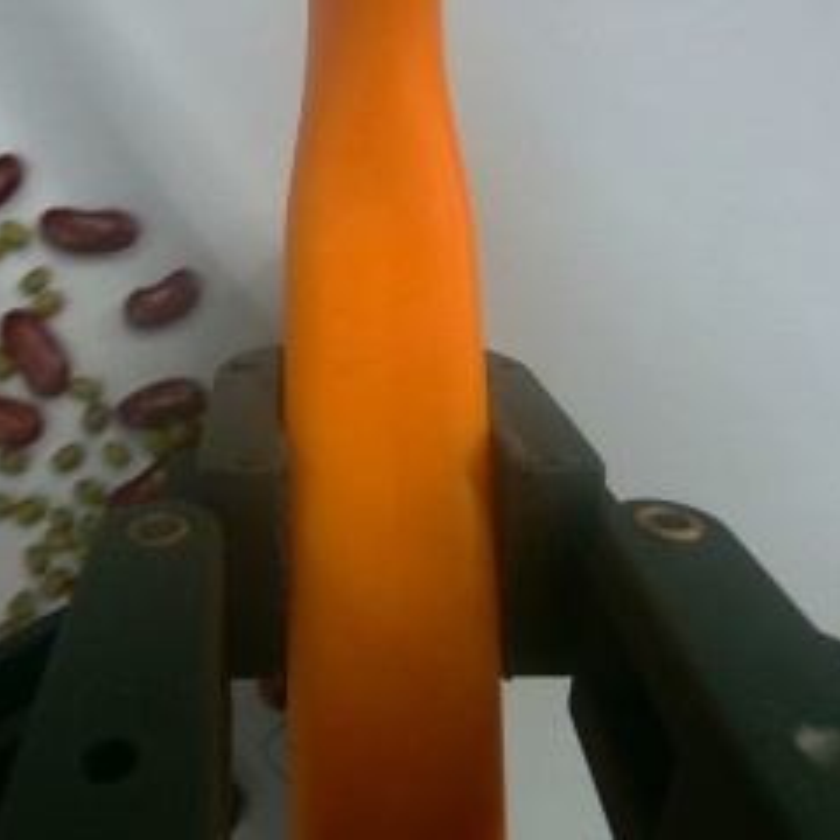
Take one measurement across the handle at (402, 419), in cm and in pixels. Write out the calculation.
Physical size ≈ 2.1 cm
Edges: (288, 423), (487, 417)
Size in pixels = √((487 − 288)² + (423 − 417)²) = 199 px
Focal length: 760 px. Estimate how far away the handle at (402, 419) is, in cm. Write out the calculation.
Distance = focal length × physical size ÷ size in pixels = 760 × 2.1 ÷ 199 = 8.0 cm
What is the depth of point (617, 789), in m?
0.07
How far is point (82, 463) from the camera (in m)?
0.13
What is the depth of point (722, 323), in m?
0.18
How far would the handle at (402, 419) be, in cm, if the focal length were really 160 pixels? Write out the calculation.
Distance = focal length × physical size ÷ size in pixels = 160 × 2.1 ÷ 199 = 1.7 cm
